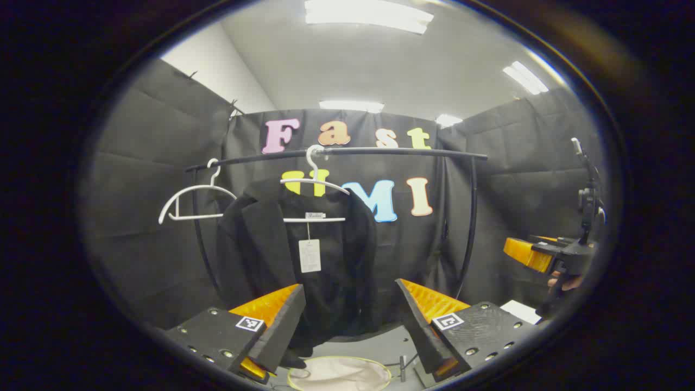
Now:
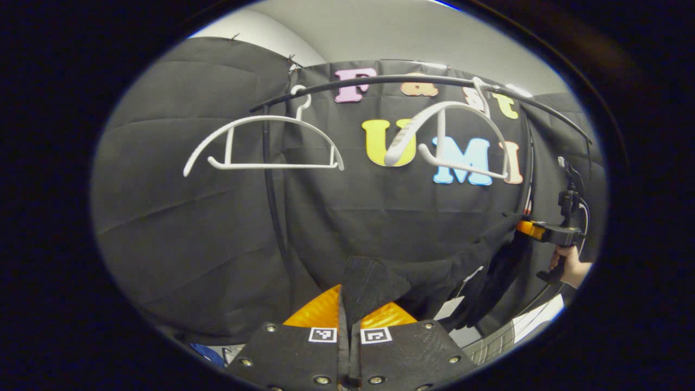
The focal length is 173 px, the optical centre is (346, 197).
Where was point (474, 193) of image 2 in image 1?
[382, 229]
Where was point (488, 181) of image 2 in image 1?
[394, 217]
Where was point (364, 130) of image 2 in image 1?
[283, 179]
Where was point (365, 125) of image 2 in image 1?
[284, 175]
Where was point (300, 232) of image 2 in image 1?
[232, 267]
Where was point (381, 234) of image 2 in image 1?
hidden
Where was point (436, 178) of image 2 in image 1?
hidden
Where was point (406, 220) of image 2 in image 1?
hidden
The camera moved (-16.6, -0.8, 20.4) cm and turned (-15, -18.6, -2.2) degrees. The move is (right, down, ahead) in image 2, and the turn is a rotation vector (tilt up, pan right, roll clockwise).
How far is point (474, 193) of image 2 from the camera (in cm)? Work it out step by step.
Same point in image 1: (382, 229)
Lens distortion: too large to triangulate
Depth by eye ≈ 80.0 cm
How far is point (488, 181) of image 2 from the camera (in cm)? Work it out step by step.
Same point in image 1: (394, 217)
Lens distortion: too large to triangulate
Depth by eye ≈ 77.2 cm
